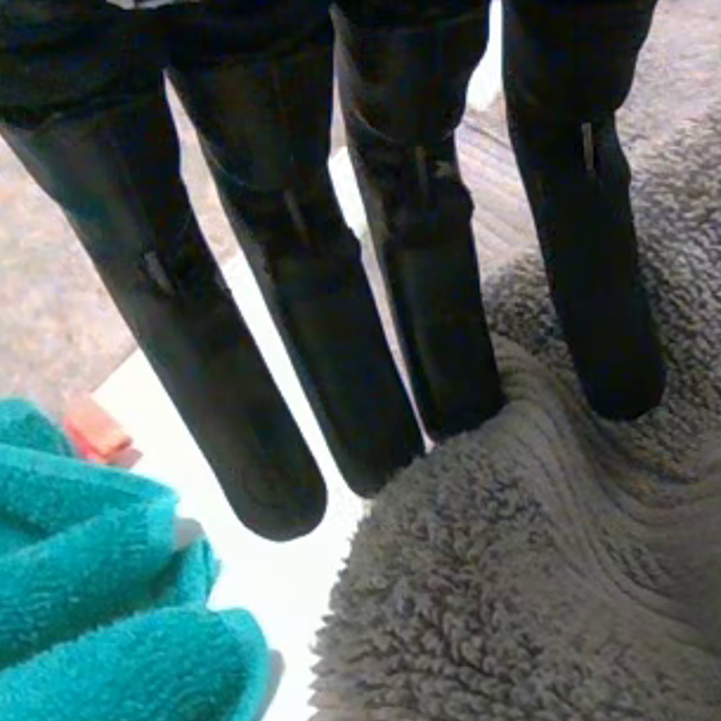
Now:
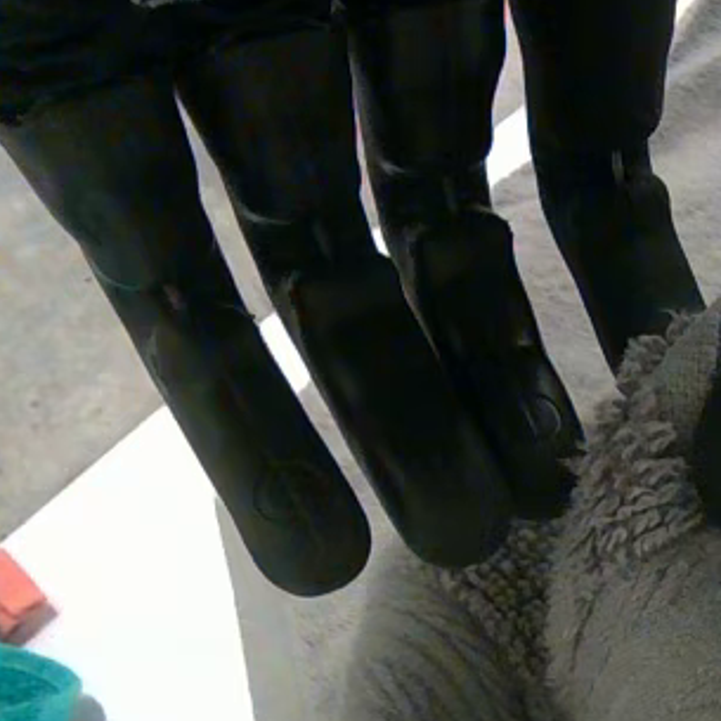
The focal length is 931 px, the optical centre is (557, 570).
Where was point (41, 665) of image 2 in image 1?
[140, 484]
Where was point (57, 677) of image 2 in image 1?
[156, 493]
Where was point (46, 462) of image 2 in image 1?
[113, 328]
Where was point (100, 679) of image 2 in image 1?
[196, 500]
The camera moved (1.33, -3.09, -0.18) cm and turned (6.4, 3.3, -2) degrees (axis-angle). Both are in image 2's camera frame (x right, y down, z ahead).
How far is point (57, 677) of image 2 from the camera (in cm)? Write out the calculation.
In image 1: (156, 493)
Lens distortion: small
Without the rotation = (156, 493) rotated by (-6.4, -3.3, 2) degrees = (94, 581)
Disparity in y = 581 - 677 = -96 px
Pixels from centre = 581 - 570 = 11 px
Depth = (focal length * move down - pixels from centre * move ahead) / disparity = (931 * (-3.09) - 11 * (-0.18)) / (-96) = (-2876.79 - (-1.98)) / (-96) = -2874.81 / (-96) = 29.9 cm
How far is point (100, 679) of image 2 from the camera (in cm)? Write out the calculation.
In image 1: (196, 500)
Lens distortion: small
Without the rotation = (196, 500) rotated by (-6.4, -3.3, 2) degrees = (135, 590)
Disparity in y = 590 - 679 = -89 px
Pixels from centre = 590 - 570 = 20 px
Depth = (focal length * move down - pixels from centre * move ahead) / disparity = (931 * (-3.09) - 20 * (-0.18)) / (-89) = (-2876.79 - (-3.6)) / (-89) = -2873.19 / (-89) = 32.3 cm
